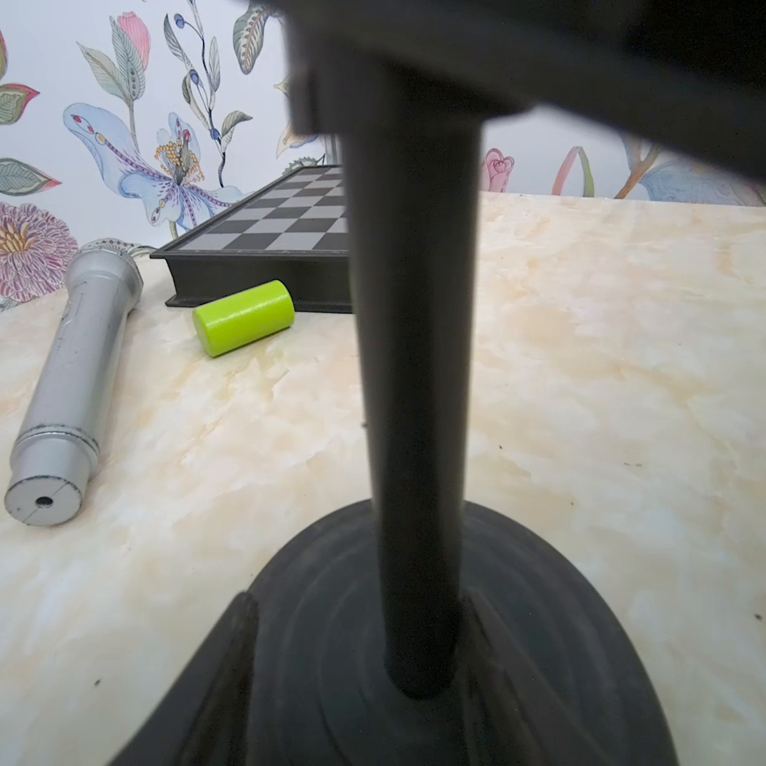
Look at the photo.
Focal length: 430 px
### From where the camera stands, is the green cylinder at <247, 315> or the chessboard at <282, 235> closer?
green cylinder

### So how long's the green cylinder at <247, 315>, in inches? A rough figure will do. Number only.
2

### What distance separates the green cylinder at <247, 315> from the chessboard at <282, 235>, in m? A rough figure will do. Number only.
0.10

